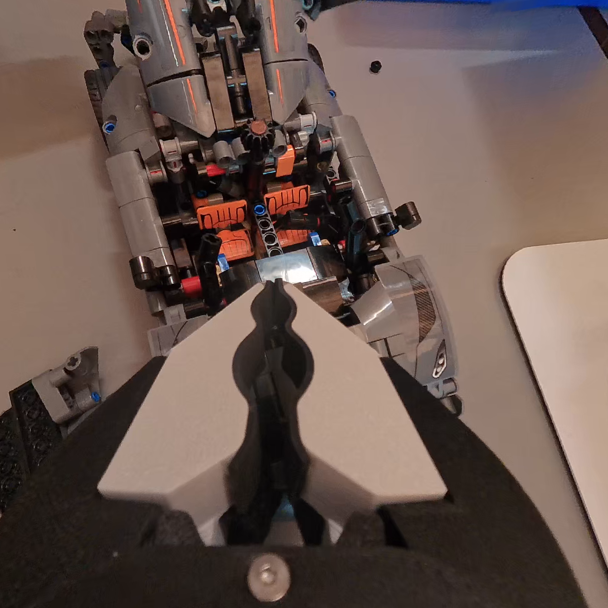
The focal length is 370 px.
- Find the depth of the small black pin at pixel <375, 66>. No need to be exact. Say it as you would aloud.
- two hundred seventy-seven millimetres
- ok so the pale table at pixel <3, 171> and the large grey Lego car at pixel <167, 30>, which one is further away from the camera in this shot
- the pale table
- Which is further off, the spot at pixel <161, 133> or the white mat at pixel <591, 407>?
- the white mat at pixel <591, 407>
